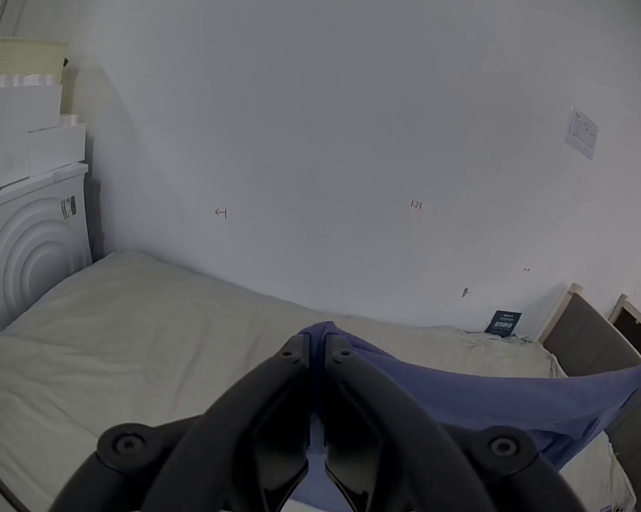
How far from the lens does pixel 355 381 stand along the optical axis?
0.258 feet

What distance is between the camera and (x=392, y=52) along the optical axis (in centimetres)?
61.1

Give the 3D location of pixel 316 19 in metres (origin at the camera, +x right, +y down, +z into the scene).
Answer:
(-0.009, -0.702, 0.574)

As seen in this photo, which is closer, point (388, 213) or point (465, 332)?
point (388, 213)

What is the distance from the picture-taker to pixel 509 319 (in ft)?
3.351

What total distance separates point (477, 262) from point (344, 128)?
0.697m

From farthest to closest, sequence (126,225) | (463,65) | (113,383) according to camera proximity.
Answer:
(126,225)
(463,65)
(113,383)

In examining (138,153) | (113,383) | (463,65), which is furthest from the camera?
(138,153)

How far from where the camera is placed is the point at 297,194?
0.831 meters

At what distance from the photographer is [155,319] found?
69.9 cm

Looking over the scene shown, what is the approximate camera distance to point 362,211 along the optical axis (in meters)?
0.843

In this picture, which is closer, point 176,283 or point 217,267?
point 176,283

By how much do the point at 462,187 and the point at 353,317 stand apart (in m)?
0.616

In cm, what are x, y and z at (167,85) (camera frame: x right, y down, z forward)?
(-53.1, -57.1, 67.9)

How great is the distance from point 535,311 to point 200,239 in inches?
60.29

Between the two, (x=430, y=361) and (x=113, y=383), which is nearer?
(x=113, y=383)

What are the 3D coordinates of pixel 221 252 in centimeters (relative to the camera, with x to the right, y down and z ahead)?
(-36.6, -0.8, 94.1)

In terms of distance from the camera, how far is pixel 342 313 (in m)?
1.018

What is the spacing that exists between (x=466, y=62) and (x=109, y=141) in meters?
1.350

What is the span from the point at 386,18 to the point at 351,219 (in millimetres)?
665

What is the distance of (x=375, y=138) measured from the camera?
738 millimetres

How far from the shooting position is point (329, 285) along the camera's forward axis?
969 millimetres

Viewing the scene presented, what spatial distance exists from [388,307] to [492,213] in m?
0.527
